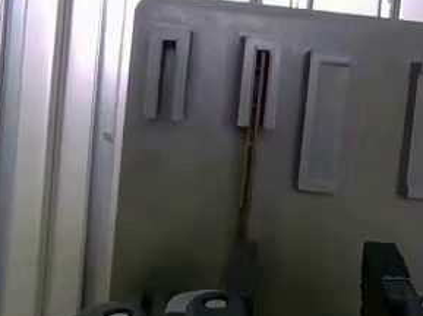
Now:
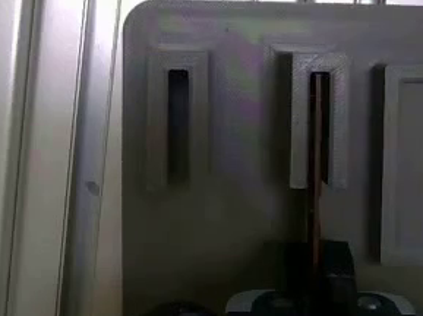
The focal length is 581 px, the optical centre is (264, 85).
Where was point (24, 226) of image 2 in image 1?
[61, 162]
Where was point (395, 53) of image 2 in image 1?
[318, 43]
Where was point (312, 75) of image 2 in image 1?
[258, 52]
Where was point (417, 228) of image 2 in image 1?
[337, 161]
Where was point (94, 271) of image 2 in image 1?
[110, 195]
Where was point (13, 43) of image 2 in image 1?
[52, 35]
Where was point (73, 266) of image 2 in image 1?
[96, 192]
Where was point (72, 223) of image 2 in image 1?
[94, 161]
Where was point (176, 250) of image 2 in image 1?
[167, 178]
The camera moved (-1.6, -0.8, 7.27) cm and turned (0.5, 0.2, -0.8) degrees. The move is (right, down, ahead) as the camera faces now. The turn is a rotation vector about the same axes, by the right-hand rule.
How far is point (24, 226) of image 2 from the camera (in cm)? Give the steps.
In image 1: (61, 162)
Lens distortion: small
Corrected for the turn = (61, 162) rotated by (-0.5, -0.2, 0.8) degrees = (57, 164)
Parallax in y = 164 − 226 = -62 px
Pixels from centre = 164 − 85 = 79 px
Depth = (focal length × move down − pixels from centre × move ahead) / parallax = (581 × (-0.8) − 79 × 7.27) / (-62) = (-464.8 − 574.33) / (-62) = -1039.13 / (-62) = 16.8 cm
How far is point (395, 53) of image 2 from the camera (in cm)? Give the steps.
In image 1: (318, 43)
Lens distortion: small
Corrected for the turn = (318, 43) rotated by (-0.5, -0.2, 0.8) degrees = (316, 49)
Parallax in x = 316 − 395 = -79 px
Pixels from centre = 316 − 264 = 52 px
Depth = (focal length × move right − pixels from centre × move ahead) / parallax = (581 × (-1.6) − 52 × 7.27) / (-79) = (-929.6 − 378.04) / (-79) = -1307.64 / (-79) = 16.6 cm
